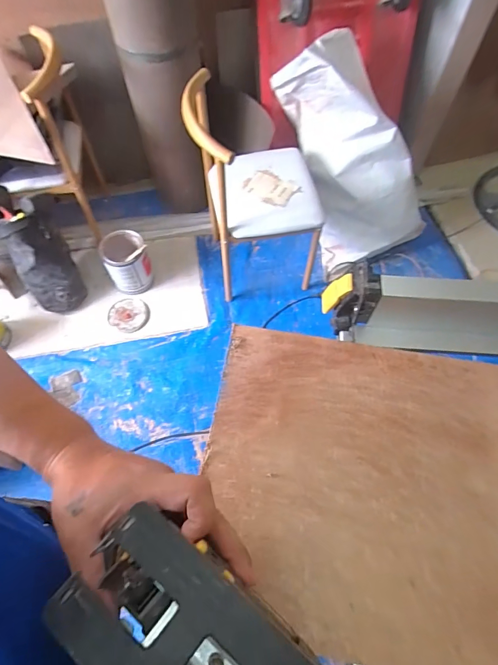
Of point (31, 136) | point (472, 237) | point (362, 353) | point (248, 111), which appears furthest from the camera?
point (472, 237)

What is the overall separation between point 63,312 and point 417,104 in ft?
5.33

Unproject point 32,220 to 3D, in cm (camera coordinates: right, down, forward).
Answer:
(-73.9, -38.2, 133.4)

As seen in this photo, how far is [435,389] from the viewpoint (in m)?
0.48

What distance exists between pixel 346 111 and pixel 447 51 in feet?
1.52

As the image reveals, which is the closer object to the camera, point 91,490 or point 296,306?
point 91,490

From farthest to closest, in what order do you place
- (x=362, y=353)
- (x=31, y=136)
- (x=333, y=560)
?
(x=31, y=136), (x=362, y=353), (x=333, y=560)

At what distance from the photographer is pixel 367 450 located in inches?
17.75

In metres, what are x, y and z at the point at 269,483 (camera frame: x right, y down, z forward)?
(0.023, 0.169, 0.437)

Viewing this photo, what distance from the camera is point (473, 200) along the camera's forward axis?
5.657ft

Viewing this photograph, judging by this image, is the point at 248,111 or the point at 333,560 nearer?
the point at 333,560

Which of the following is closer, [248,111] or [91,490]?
[91,490]

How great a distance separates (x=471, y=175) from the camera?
1.78 m

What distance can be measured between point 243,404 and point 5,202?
1.31 m

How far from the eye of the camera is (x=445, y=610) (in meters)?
0.38

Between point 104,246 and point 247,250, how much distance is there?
0.59 metres

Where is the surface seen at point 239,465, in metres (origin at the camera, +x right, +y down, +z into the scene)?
(-0.011, 0.152, 0.446)

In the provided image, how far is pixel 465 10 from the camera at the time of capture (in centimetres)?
125.5

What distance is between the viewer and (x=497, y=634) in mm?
367

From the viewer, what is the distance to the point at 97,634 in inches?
8.22

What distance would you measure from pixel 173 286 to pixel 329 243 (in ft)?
2.21

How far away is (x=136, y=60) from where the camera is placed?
1.26 meters

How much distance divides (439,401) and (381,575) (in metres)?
0.20
